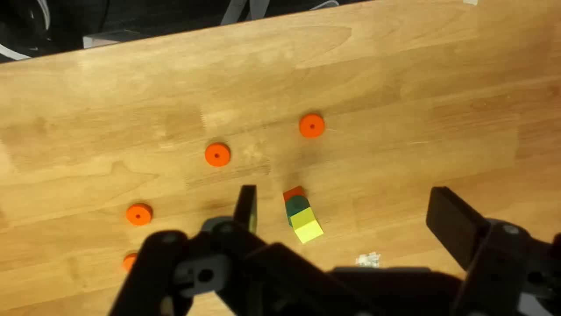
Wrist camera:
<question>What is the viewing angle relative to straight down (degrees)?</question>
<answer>25 degrees</answer>
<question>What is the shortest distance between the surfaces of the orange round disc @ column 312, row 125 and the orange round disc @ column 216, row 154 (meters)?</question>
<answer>0.110m</answer>
